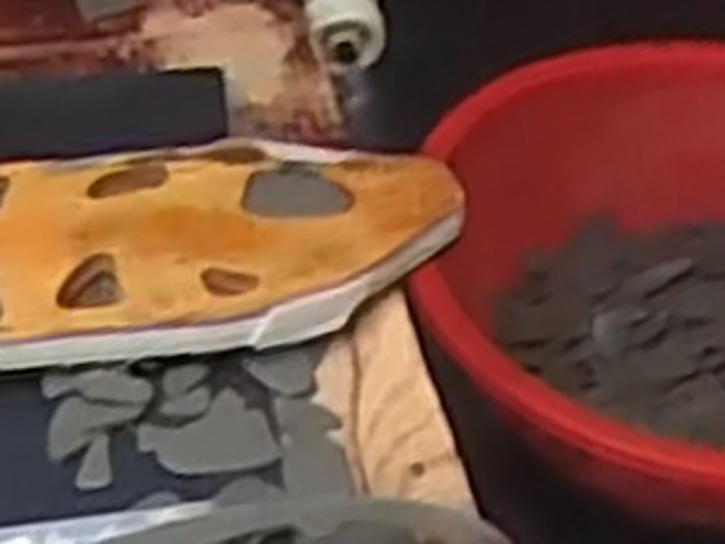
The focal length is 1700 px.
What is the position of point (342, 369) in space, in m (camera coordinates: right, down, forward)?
(-0.008, 0.038, 0.658)

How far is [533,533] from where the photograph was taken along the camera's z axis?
1010 millimetres

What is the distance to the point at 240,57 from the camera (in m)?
0.80

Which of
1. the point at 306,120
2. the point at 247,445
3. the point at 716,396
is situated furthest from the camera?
the point at 716,396

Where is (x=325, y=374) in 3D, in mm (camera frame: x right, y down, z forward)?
(-14, 40, 656)

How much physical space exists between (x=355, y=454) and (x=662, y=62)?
0.60m

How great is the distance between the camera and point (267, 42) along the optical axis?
81.0cm

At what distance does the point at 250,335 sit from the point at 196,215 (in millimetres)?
61

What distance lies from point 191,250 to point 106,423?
78 mm

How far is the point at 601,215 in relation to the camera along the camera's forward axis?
116.9 centimetres

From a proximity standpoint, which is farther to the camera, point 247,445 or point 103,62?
point 103,62

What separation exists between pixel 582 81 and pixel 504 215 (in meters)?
0.11

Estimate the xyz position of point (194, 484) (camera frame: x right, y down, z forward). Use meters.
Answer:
(-0.060, 0.076, 0.610)

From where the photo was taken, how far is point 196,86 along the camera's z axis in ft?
2.54

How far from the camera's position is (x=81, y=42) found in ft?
2.63

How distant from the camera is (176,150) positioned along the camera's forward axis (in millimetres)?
699

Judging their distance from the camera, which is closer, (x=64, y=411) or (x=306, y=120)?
(x=64, y=411)

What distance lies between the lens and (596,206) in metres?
1.17

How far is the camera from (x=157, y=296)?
642mm

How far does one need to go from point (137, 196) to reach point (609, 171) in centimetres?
54.7

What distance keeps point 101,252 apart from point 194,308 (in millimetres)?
48

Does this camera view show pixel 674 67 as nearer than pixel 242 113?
No

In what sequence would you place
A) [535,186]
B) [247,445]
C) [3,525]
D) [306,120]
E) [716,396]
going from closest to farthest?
[3,525] < [247,445] < [306,120] < [716,396] < [535,186]
